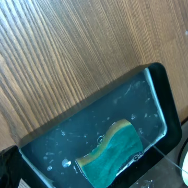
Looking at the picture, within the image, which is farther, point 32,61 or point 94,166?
point 94,166

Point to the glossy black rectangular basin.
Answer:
[170, 113]

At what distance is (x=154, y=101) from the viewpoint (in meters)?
0.331

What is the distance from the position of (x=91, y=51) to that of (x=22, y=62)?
0.100 m

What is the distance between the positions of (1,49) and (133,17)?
0.678 feet

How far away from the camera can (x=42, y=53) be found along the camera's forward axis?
9.47 inches

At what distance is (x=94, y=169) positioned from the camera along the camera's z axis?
278 millimetres

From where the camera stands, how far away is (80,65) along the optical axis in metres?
0.265

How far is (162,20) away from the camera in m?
0.308

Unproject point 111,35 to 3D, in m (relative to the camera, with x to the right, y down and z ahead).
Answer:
(0.029, -0.096, 0.275)

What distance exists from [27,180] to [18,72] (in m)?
0.158

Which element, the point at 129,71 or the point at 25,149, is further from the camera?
the point at 129,71

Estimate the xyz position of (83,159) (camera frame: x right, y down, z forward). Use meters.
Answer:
(-0.017, 0.109, 0.283)

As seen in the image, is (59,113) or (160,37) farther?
(160,37)

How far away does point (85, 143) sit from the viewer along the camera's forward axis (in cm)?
29.0

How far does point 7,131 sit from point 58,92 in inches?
3.49

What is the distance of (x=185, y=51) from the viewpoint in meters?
0.347

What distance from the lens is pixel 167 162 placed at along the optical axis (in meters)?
0.391
